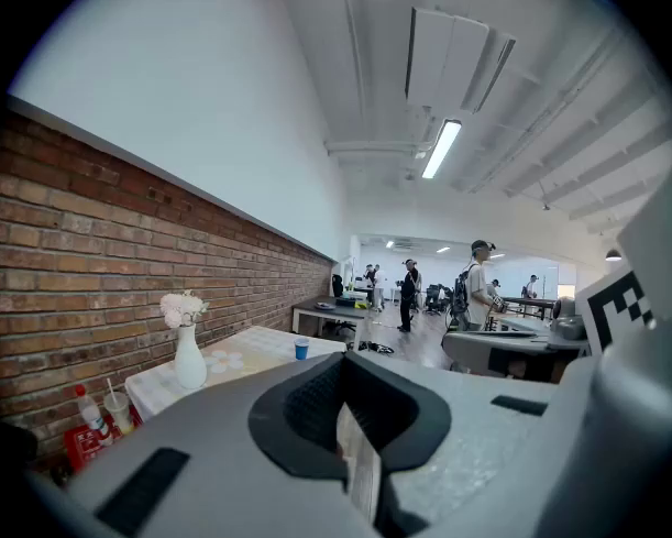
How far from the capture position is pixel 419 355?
2291 mm

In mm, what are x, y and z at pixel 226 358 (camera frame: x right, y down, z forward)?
(-464, 372, 579)

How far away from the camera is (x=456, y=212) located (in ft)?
10.142

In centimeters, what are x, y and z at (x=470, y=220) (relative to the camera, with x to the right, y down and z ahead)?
(297.9, -109.6, 302.9)

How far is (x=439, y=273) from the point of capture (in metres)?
5.318

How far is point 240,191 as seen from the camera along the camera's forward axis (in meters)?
0.774

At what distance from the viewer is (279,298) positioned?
1553mm

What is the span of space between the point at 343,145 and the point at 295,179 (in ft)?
3.510

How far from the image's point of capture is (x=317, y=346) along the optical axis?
33.69 inches

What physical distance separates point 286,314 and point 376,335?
2.188 m

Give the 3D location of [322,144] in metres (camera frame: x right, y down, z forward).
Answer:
(-0.172, -1.554, 1.805)

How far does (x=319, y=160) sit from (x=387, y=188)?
2.166 metres

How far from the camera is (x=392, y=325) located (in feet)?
12.888

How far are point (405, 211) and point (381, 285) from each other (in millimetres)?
2874

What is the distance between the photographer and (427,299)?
5.401 m

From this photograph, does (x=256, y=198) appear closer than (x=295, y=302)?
Yes

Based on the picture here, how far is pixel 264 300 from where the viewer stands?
51.78 inches

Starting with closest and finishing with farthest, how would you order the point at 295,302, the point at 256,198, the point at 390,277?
the point at 256,198, the point at 295,302, the point at 390,277

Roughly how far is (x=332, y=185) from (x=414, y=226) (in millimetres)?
1957

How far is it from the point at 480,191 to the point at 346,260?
3.594 m

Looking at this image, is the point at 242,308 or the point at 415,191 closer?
the point at 242,308

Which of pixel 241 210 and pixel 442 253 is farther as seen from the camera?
pixel 442 253

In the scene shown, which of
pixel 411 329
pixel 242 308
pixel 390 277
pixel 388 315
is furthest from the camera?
pixel 390 277
